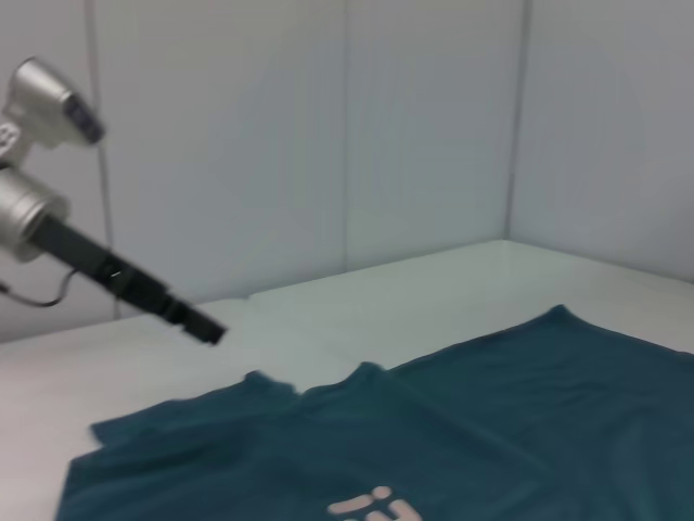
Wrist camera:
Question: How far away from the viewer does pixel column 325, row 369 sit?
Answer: 75.5 cm

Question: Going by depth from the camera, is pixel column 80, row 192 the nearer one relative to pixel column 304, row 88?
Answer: yep

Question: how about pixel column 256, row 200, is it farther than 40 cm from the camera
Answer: yep

